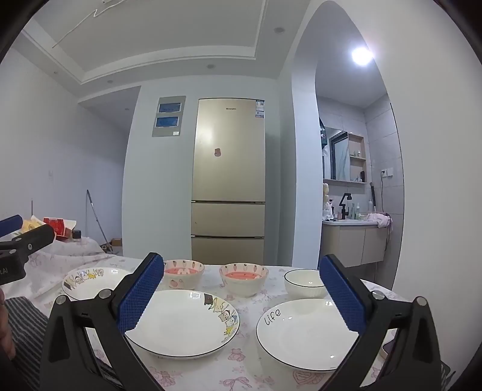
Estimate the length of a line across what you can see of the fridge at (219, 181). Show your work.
Actual size ≈ 50.8 cm
Opposite edges: (192, 181), (264, 181)
Size in the image = 264 - 192 = 72 px
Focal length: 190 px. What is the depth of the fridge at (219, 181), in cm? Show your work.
Depth = focal length × actual size / size in the image = 190 × 50.8 / 72 = 134.1 cm
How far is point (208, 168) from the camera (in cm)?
127.3
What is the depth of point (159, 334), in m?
0.217
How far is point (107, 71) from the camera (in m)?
1.393
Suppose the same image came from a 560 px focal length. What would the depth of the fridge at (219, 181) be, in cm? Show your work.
Depth = focal length × actual size / size in the image = 560 × 50.8 / 72 = 395.1 cm
